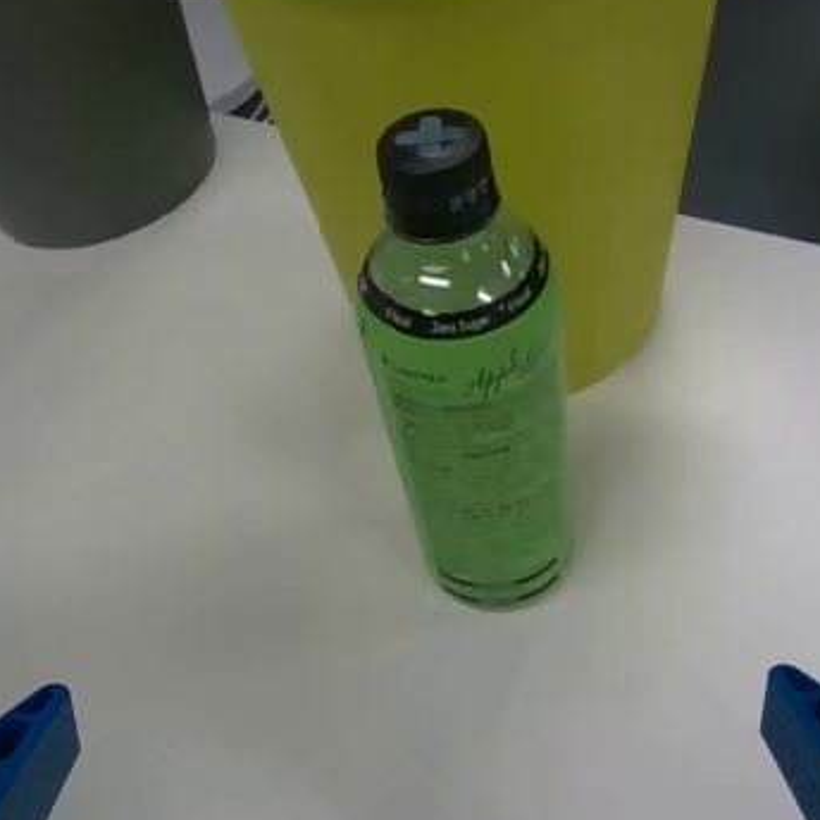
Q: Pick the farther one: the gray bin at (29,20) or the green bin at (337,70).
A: the gray bin
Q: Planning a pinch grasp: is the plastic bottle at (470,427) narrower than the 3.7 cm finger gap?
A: nope
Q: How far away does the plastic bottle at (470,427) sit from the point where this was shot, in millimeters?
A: 287 mm
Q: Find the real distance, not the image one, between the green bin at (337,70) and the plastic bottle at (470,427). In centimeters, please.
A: 13 cm
